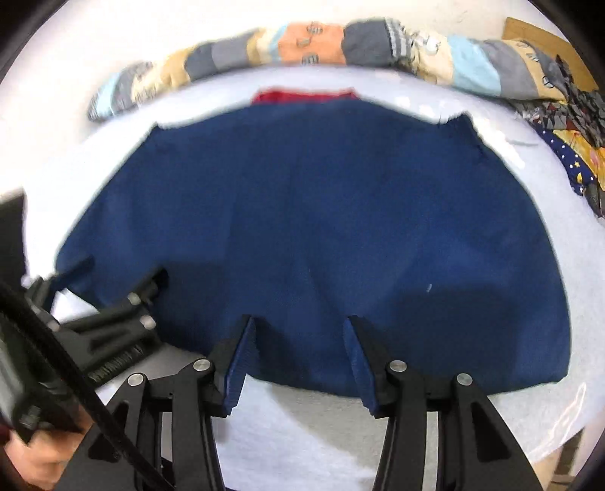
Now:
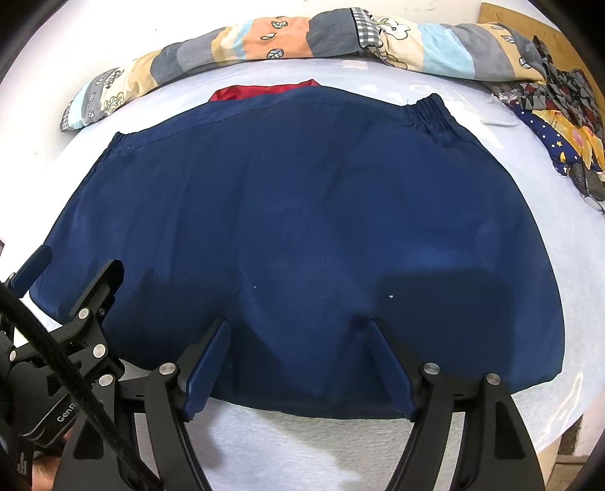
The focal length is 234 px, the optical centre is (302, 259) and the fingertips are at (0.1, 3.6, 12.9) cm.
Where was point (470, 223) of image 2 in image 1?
[495, 235]
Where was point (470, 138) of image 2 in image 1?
[496, 157]
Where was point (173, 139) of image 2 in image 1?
[214, 136]
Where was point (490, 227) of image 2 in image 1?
[512, 240]
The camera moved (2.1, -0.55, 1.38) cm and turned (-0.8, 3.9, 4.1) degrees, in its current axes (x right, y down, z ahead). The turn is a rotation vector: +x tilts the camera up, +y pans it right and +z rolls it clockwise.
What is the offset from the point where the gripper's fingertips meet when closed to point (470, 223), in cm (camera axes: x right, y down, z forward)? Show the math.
Match in image 1: (495, 235)
Lens distortion: too large to triangulate
Depth by eye: about 13.1 cm
Right of the camera: about 11.8 cm
Down from the camera: about -2.6 cm
Offset = (right, down, depth) - fingertips = (11.8, -2.6, 13.1) - (0.1, 3.6, 12.9) = (11.7, -6.2, 0.2) cm
Would the fingertips close on that exact spot? no
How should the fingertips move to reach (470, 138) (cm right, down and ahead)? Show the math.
Match in image 1: (496, 157)
Lens distortion: too large to triangulate
Depth by eye: about 17.5 cm
Right of the camera: about 18.0 cm
Down from the camera: about -12.9 cm
Offset = (right, down, depth) - fingertips = (18.0, -12.9, 17.5) - (0.1, 3.6, 12.9) = (17.9, -16.5, 4.6) cm
Would the fingertips close on that exact spot? no
